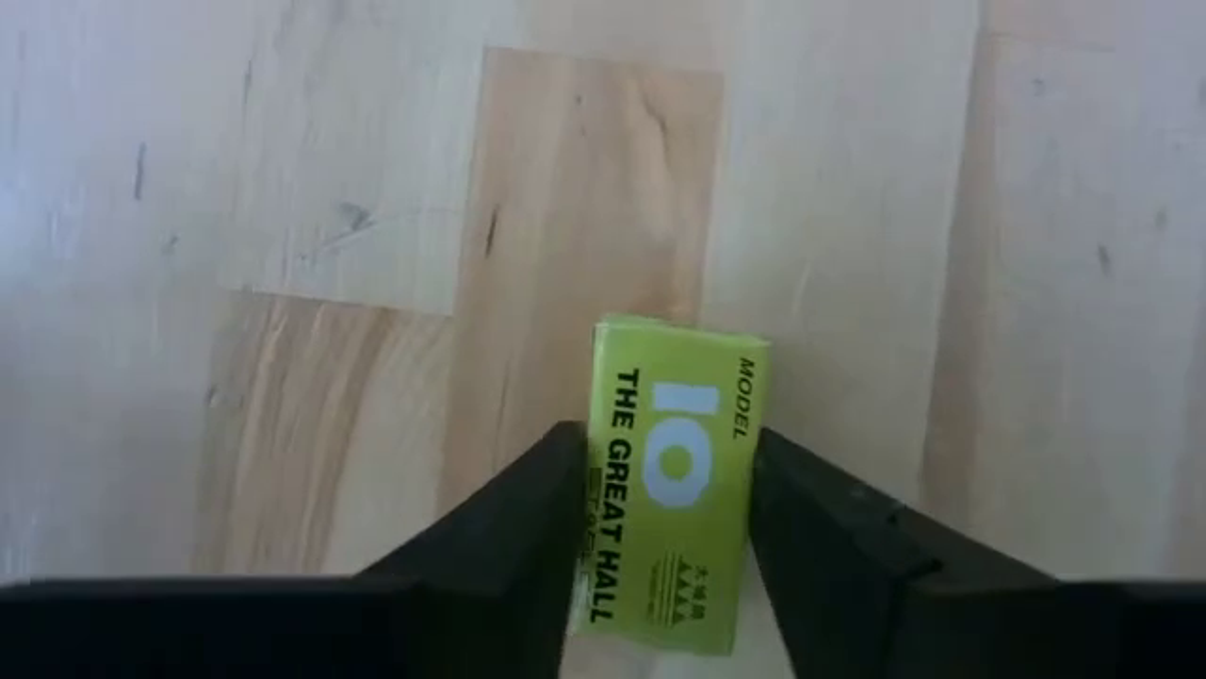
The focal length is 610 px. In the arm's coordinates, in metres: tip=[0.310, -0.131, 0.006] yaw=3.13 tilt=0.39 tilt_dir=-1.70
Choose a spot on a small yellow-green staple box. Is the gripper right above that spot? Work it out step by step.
Small yellow-green staple box: at (677, 480)
Going straight down, the gripper lands at: (664, 452)
Offset right in the image ≈ 0.000 m
Offset up in the image ≈ -0.002 m
Image right, in the arm's axes = (cos(yaw), sin(yaw)) = (cos(3.13), sin(3.13)) = (-1.000, 0.012)
Image up, in the arm's axes = (-sin(yaw), cos(yaw)) = (-0.012, -1.000)
Move = offset right · image right + offset up · image up = 0.000 · (-1.000, 0.012) + (-0.002) · (-0.012, -1.000) = (0.000, 0.002) m
New position = tip + move = (0.310, -0.131) + (0.000, 0.002) = (0.310, -0.129) m
Distance to move = √(0.000² + 0.002²) = 0.002 m
Lined up (within 0.02 m)? 0.002 < 0.02, so yes
